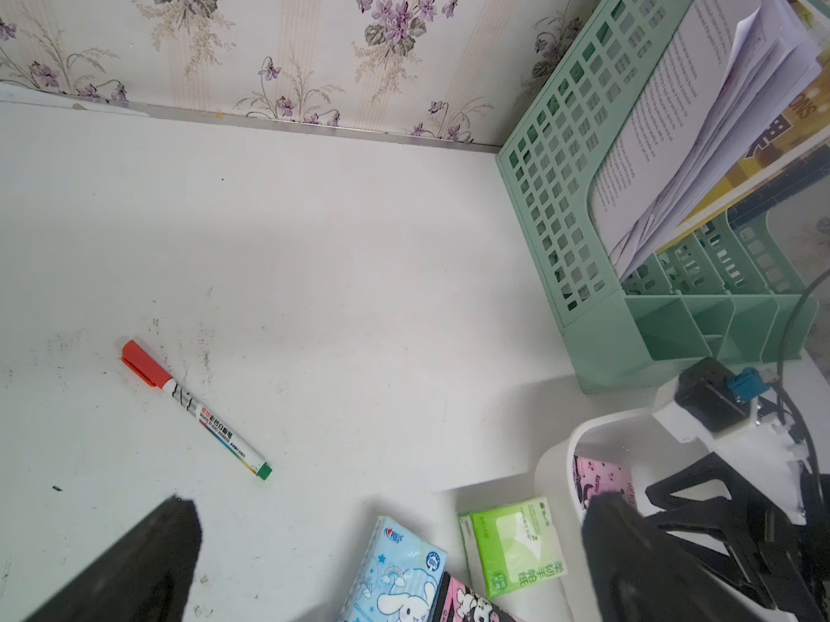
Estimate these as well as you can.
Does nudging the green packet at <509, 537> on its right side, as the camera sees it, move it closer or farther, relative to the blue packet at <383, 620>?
closer
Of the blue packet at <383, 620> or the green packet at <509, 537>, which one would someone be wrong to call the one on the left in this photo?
the green packet
